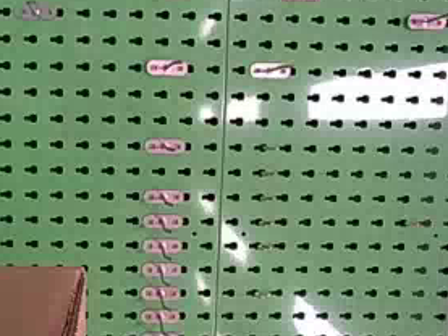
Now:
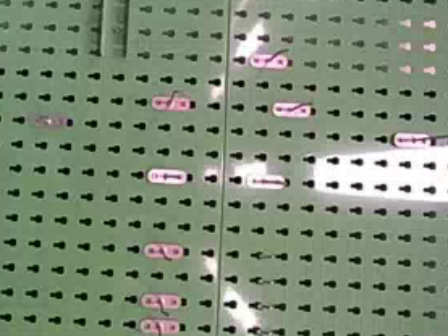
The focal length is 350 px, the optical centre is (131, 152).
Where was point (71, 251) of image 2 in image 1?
[70, 150]
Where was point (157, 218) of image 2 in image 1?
[157, 113]
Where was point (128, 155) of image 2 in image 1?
[125, 46]
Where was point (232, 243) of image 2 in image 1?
[234, 136]
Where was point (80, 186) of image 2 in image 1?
[75, 81]
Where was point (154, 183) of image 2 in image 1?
[153, 75]
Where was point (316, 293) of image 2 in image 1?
[318, 183]
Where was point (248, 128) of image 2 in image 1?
[253, 14]
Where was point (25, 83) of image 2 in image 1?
out of view
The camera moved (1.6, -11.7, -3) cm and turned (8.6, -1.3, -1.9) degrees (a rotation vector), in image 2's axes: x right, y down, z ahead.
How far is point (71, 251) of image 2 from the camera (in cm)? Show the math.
In image 1: (70, 150)
Lens distortion: small
Corrected for the turn = (70, 150) rotated by (-8.6, 1.3, 1.9) degrees = (77, 201)
Disparity in y = 201 - 251 = -50 px
Pixels from centre = 201 - 152 = 49 px
Depth = (focal length * move down - pixels from centre * move ahead) / disparity = (350 * (-11.7) - 49 * (-3)) / (-50) = (-4095 - (-147)) / (-50) = -3948 / (-50) = 79.0 cm
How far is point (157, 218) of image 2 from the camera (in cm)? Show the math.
In image 1: (157, 113)
Lens distortion: small
Corrected for the turn = (157, 113) rotated by (-8.6, 1.3, 1.9) degrees = (165, 167)
Disparity in y = 167 - 218 = -51 px
Pixels from centre = 167 - 152 = 15 px
Depth = (focal length * move down - pixels from centre * move ahead) / disparity = (350 * (-11.7) - 15 * (-3)) / (-51) = (-4095 - (-45)) / (-51) = -4050 / (-51) = 79.4 cm
